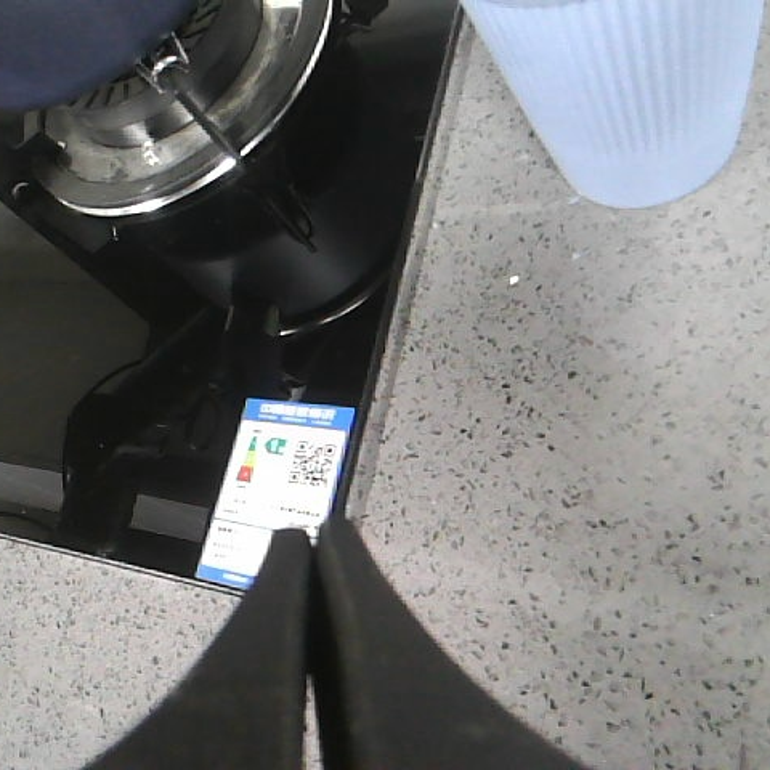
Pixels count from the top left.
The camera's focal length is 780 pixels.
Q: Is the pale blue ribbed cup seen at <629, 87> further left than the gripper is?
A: No.
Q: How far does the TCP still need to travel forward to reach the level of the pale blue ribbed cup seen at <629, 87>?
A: 112 millimeters along the approach axis.
